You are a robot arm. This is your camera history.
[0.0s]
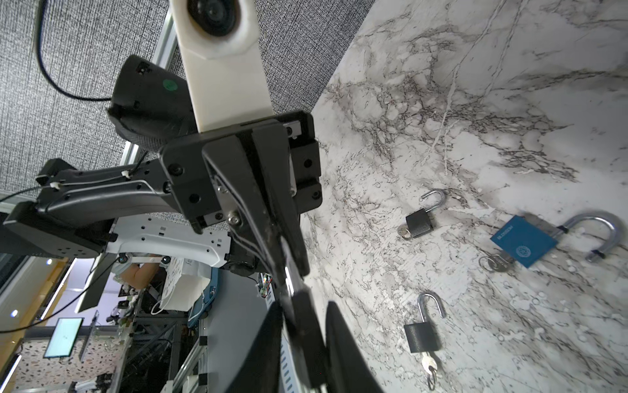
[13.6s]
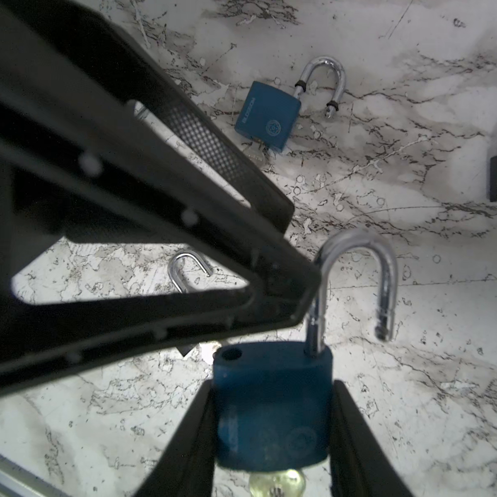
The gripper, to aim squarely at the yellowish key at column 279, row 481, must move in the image down.
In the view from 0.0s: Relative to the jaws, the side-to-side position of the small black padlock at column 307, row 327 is 0.2cm to the right.
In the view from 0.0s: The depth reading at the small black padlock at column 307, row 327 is 7.7cm.
